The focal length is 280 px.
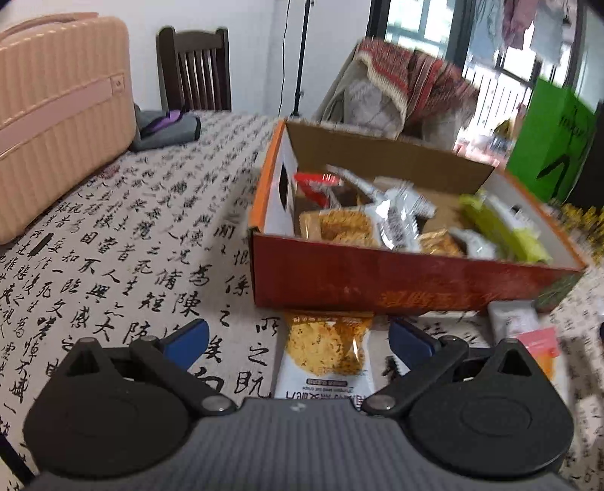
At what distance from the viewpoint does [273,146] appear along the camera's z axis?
0.811 feet

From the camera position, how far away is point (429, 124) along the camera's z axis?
3.302 feet

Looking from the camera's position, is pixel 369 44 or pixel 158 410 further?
pixel 369 44

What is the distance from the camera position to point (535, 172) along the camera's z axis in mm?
410

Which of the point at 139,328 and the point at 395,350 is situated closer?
the point at 395,350

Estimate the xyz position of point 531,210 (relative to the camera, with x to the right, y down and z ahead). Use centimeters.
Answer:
(29.4, -5.3, 26.5)

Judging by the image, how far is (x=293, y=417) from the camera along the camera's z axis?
5.4 cm

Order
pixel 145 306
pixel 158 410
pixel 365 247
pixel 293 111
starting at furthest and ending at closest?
pixel 293 111 → pixel 145 306 → pixel 365 247 → pixel 158 410

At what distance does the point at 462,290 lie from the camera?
18.2 cm

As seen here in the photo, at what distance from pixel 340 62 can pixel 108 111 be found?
155.6 centimetres

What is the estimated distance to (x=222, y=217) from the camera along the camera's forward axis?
0.912ft

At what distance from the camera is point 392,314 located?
8.08 inches

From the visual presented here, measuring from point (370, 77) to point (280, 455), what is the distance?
1125 millimetres

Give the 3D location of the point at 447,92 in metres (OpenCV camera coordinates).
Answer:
(0.563, -0.605, 0.841)

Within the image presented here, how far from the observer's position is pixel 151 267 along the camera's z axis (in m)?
0.217

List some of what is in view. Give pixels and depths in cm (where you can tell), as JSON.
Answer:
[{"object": "crisp-snack packet", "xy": [327, 353], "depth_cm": 16.6}, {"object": "grey pouch", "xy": [166, 127], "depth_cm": 43.8}, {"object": "pink suitcase", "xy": [57, 113]}, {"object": "open red-orange cardboard box", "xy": [378, 280], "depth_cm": 17.4}]

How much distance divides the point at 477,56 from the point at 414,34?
669 millimetres

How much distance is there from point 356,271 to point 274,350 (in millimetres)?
74
